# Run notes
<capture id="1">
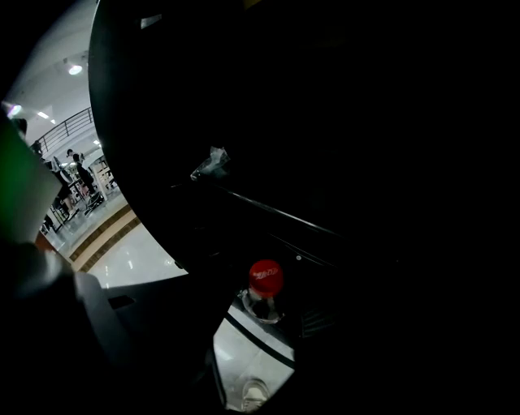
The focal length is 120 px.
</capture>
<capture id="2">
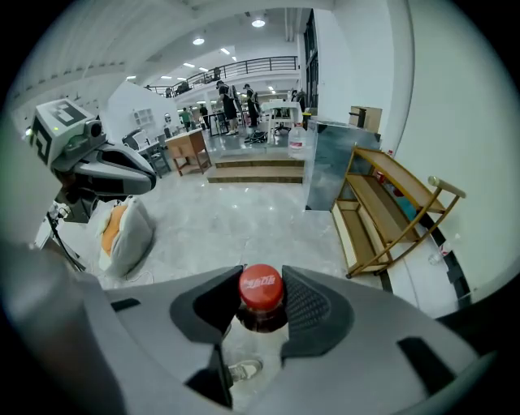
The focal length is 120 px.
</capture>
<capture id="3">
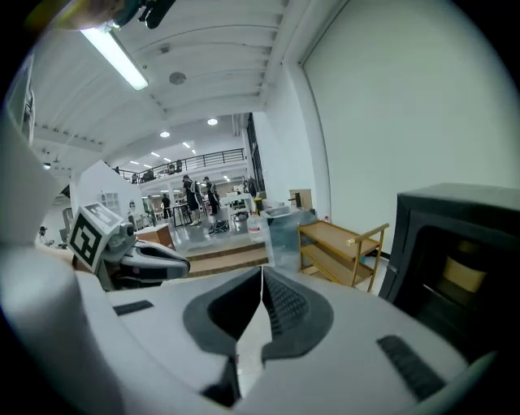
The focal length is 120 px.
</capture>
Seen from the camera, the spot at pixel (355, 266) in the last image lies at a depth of 0.54 m.
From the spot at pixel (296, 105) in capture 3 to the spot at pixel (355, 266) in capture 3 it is 1.62 m.
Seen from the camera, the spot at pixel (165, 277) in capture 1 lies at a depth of 0.66 m.
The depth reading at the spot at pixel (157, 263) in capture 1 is 0.75 m.
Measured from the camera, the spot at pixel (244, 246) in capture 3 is 2.12 m away.
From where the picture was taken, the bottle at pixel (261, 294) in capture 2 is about 0.08 m away.
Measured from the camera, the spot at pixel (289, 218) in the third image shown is 1.19 m away.
